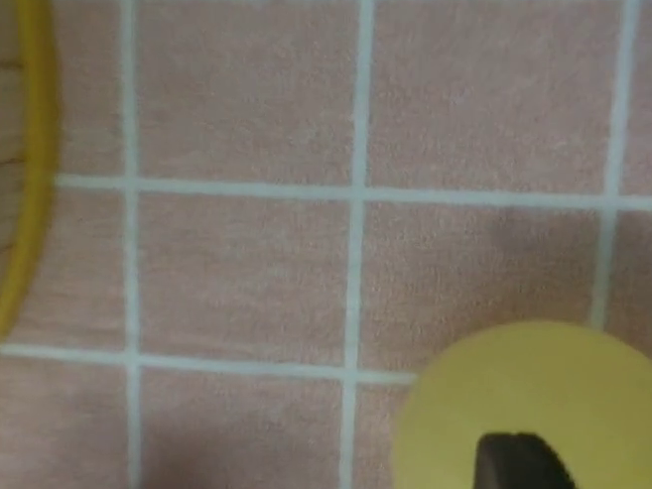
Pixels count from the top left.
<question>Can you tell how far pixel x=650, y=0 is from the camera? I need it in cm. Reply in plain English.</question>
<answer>In this image, the depth of pixel x=650, y=0 is roughly 18.2 cm.</answer>
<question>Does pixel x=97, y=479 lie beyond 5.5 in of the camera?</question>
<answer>yes</answer>
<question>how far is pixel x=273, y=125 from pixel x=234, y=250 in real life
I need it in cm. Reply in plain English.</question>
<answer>Measured in 3D, the distance from pixel x=234, y=250 to pixel x=273, y=125 is 2.9 cm.</answer>
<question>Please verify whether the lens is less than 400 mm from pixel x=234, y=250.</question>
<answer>yes</answer>
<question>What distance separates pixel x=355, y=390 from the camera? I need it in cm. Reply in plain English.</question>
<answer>Looking through the camera, pixel x=355, y=390 is about 20.3 cm away.</answer>
